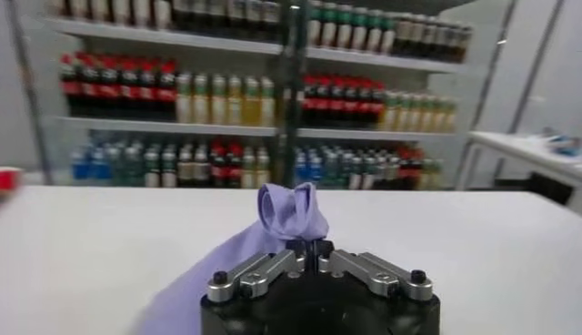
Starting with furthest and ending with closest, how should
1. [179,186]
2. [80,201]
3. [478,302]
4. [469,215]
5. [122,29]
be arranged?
[179,186] > [122,29] > [469,215] > [80,201] > [478,302]

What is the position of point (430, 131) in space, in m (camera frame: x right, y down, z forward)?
(0.753, -0.219, 1.612)

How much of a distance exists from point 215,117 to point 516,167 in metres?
2.62

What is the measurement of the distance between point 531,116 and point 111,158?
9.705 feet

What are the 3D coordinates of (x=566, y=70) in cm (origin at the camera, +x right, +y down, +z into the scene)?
(211.4, -77.7, 228.0)

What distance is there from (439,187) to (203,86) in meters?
1.38

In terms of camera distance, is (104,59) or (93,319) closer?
(93,319)

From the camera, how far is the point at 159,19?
118.7 cm

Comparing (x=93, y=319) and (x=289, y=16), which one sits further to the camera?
(x=289, y=16)

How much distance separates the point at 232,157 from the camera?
1418 millimetres

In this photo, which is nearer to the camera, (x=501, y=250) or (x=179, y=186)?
(x=501, y=250)

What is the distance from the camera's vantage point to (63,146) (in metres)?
1.27

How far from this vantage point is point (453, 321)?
0.36m

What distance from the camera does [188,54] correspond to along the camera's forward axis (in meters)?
1.50

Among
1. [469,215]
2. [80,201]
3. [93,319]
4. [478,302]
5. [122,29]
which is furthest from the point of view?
[122,29]

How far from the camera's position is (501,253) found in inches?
19.95

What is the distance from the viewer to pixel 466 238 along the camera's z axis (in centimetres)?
53.7

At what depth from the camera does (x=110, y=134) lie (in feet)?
4.93

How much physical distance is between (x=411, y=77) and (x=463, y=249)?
61.83 inches

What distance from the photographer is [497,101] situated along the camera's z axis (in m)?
2.33

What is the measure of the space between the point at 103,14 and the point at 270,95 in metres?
0.72

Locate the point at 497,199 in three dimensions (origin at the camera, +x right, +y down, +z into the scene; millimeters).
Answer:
(497, 66, 714)

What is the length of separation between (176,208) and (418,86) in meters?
1.77
